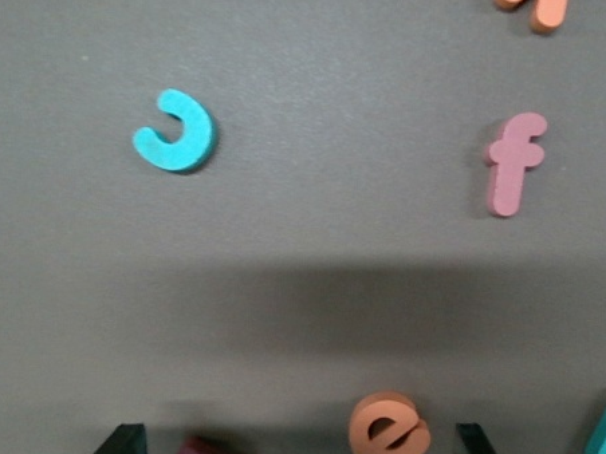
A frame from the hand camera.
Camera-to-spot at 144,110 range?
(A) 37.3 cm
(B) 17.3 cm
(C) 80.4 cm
B
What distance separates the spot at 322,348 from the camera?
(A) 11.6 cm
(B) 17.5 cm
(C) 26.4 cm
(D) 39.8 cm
B
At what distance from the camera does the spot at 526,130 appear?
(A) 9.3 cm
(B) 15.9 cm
B
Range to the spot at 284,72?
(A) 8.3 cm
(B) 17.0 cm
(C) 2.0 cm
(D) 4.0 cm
B
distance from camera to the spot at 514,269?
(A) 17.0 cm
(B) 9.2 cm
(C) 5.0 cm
A
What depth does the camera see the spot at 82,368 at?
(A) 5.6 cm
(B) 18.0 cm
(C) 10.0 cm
B
